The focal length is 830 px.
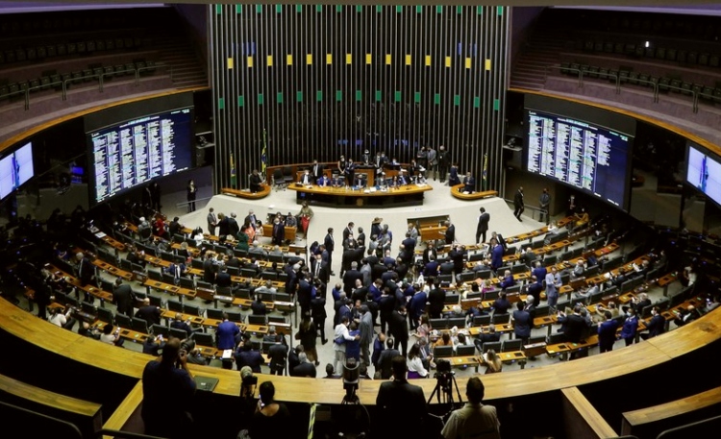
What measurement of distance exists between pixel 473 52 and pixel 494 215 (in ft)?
17.7

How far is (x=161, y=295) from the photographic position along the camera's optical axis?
59.1ft

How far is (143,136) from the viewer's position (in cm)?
2239

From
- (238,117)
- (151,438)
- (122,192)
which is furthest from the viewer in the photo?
(238,117)

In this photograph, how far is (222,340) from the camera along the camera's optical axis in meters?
13.9

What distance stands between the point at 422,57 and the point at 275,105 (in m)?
5.00

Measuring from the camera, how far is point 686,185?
57.1 ft

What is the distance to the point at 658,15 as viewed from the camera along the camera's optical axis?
22.2 meters

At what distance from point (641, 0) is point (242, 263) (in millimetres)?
13265

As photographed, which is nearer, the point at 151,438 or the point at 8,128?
the point at 151,438

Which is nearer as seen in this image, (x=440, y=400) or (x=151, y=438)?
(x=151, y=438)

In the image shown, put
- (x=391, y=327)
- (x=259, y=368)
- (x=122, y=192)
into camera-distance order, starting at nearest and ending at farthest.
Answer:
(x=259, y=368) < (x=391, y=327) < (x=122, y=192)

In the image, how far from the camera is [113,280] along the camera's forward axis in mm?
18531

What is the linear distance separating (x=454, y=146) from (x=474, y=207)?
3.53m

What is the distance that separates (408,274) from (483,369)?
178 inches

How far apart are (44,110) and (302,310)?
28.2 feet

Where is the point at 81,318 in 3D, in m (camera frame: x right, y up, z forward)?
(-4.96, -1.76, 14.66)

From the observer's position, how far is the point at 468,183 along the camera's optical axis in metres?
24.2

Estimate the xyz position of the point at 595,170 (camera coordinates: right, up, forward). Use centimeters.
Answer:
(601, 125, 2112)

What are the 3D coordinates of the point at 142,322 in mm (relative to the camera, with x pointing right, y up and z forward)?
(-3818, -1804, 14484)

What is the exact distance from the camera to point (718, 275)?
16.7 metres

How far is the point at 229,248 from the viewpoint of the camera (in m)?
19.5

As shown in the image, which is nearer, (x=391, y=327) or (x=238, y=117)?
(x=391, y=327)
